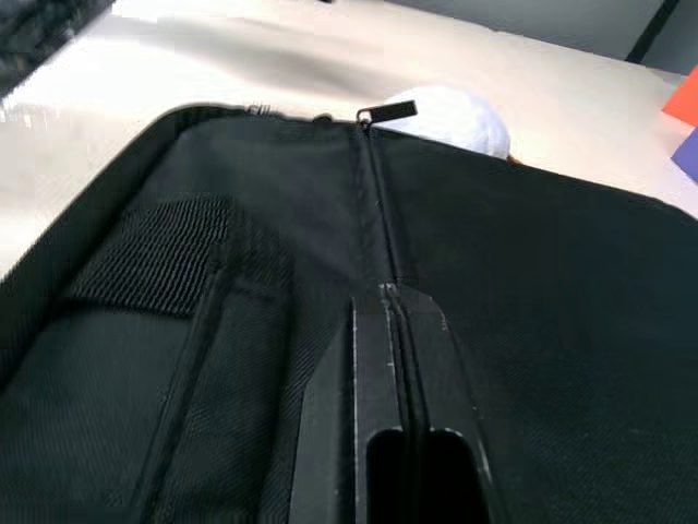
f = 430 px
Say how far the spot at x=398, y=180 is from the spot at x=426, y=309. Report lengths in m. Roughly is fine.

0.13 m.

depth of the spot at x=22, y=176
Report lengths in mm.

179 mm.

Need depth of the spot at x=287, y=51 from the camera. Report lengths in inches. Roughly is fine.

14 in.

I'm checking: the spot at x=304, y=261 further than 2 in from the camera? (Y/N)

Y.

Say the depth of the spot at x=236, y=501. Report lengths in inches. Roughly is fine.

3 in.

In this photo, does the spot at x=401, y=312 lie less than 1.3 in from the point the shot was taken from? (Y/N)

N.

